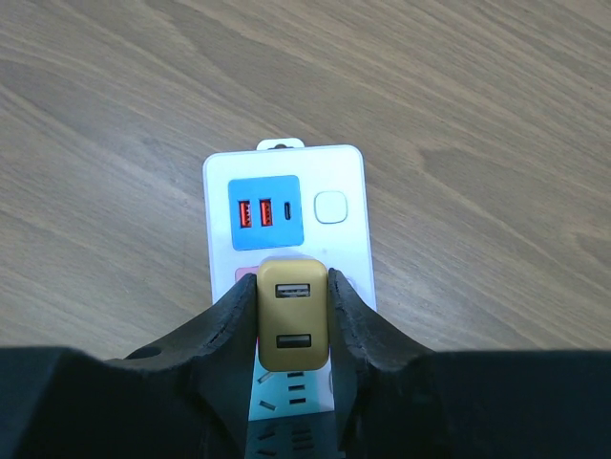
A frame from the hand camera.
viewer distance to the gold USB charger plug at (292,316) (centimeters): 14.3
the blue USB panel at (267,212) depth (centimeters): 17.7
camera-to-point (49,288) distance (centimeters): 19.9
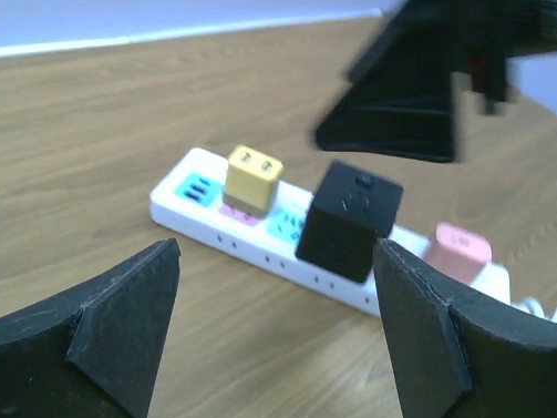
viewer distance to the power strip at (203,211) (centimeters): 34.9
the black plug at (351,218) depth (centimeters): 28.9
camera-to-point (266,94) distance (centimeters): 54.9
